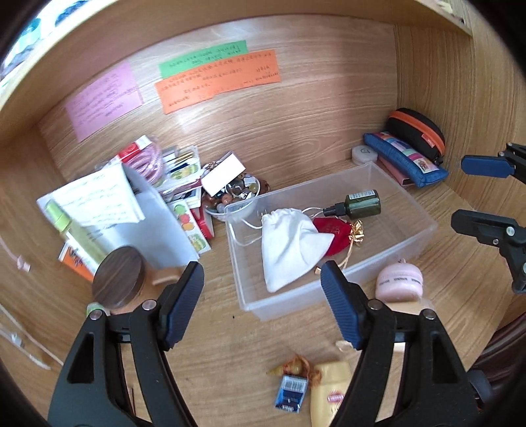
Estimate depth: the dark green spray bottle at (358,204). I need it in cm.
28.6 cm

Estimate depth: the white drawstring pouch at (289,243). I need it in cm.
25.5 cm

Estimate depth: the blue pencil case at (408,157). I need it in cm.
31.6 cm

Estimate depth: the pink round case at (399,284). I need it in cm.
17.1 cm

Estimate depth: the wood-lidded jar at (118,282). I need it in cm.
17.3 cm

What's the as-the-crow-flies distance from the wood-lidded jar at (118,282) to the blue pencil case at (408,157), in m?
0.509 m

